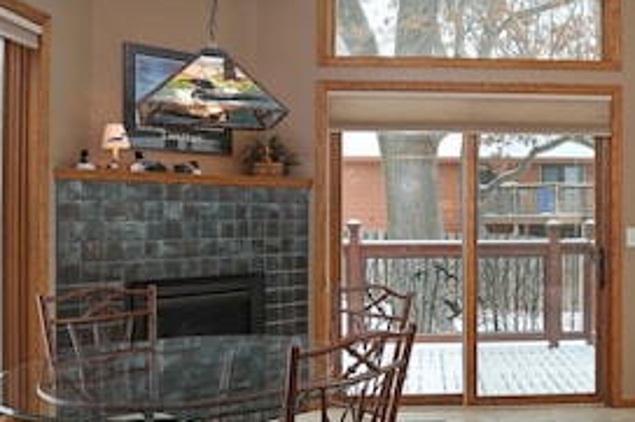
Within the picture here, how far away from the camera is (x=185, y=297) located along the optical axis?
4.35 meters

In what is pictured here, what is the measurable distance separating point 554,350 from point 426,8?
249 cm

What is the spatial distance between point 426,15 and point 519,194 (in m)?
1.35

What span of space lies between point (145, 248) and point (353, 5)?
6.55 feet

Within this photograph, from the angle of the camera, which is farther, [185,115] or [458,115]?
[458,115]

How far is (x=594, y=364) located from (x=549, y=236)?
0.94 meters

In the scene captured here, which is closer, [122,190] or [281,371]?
[281,371]

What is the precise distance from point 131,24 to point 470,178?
2272 mm

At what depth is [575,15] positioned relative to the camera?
14.8ft

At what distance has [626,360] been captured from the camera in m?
4.40

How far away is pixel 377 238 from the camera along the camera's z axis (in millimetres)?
4823

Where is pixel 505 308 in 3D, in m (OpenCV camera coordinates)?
(1.29, 0.68, 4.72)

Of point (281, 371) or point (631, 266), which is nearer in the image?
point (281, 371)

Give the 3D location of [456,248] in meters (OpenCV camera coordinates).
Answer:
(0.95, 0.26, 4.74)

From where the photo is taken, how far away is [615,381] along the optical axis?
4.41 meters

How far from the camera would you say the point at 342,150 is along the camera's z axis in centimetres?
480

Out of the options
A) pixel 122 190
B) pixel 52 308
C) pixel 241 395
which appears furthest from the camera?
pixel 122 190

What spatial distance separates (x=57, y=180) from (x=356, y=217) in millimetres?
1759

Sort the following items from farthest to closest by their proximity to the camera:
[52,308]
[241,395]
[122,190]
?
1. [122,190]
2. [52,308]
3. [241,395]

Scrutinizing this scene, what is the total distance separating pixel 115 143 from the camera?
13.7 ft

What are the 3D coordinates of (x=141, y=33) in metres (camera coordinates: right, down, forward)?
(-1.00, -1.06, 4.59)

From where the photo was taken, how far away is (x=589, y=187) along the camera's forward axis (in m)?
4.55

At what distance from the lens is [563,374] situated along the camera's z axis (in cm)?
467
